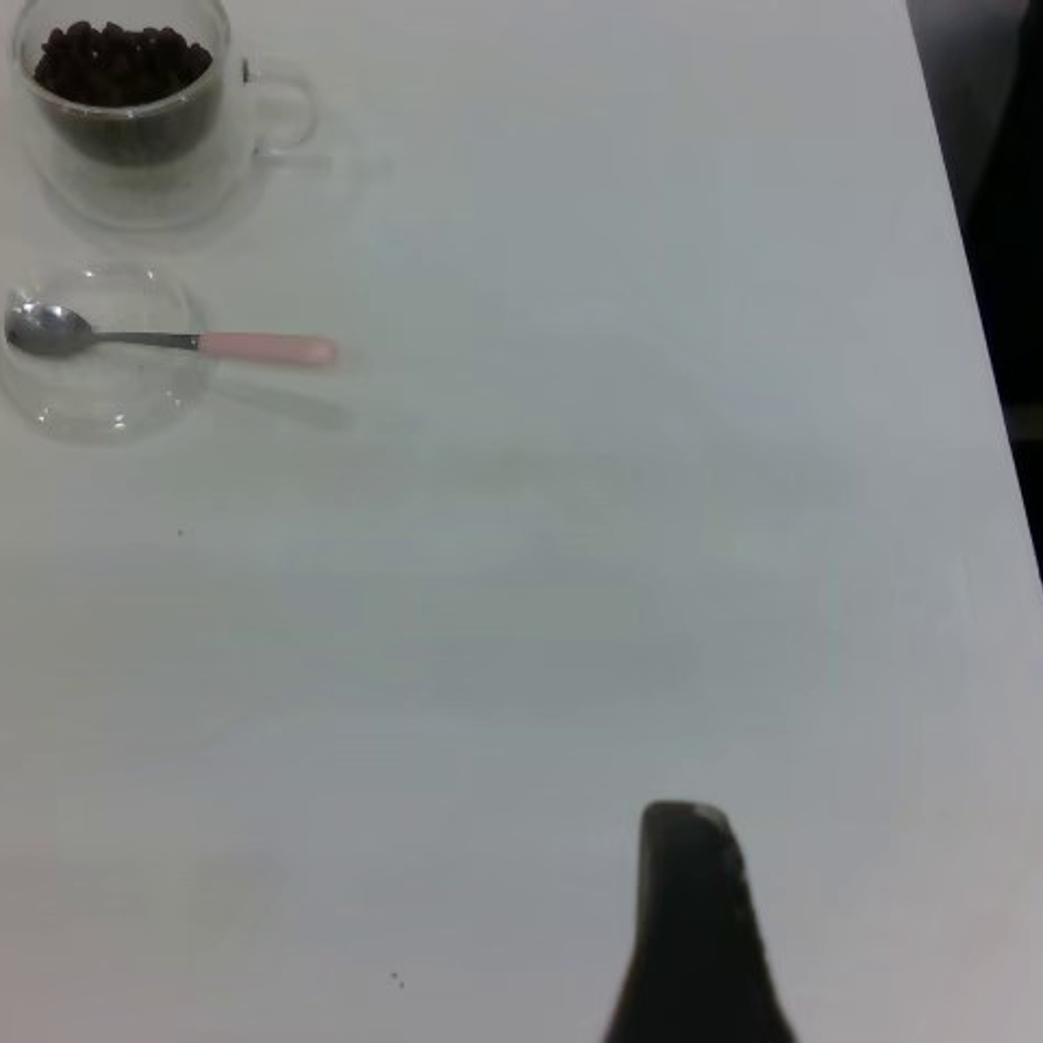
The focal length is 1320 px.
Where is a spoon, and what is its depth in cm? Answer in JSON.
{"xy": [51, 331], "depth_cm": 55.0}
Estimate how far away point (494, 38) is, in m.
0.646
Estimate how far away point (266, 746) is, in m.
0.472
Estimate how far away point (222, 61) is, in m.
0.540
